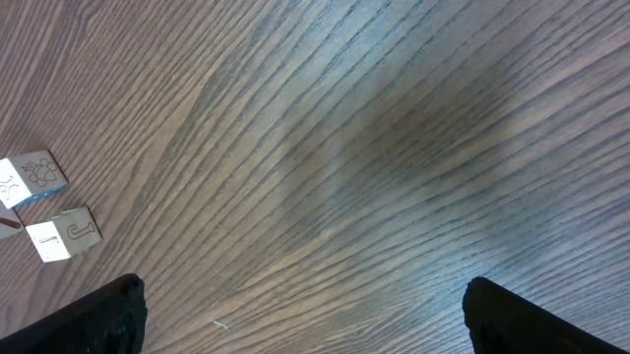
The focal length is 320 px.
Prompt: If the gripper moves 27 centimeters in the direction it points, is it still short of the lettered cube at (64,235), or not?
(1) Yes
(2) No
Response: (2) No

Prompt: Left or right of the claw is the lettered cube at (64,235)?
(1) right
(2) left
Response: (2) left

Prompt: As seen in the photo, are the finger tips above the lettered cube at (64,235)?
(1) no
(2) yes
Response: (1) no

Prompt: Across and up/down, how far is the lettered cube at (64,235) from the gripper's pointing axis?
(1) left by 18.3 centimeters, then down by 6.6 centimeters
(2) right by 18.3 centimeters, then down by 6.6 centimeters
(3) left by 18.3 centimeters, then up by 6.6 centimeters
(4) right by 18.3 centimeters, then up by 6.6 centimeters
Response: (1) left by 18.3 centimeters, then down by 6.6 centimeters

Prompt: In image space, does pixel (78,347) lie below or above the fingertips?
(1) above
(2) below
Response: (2) below

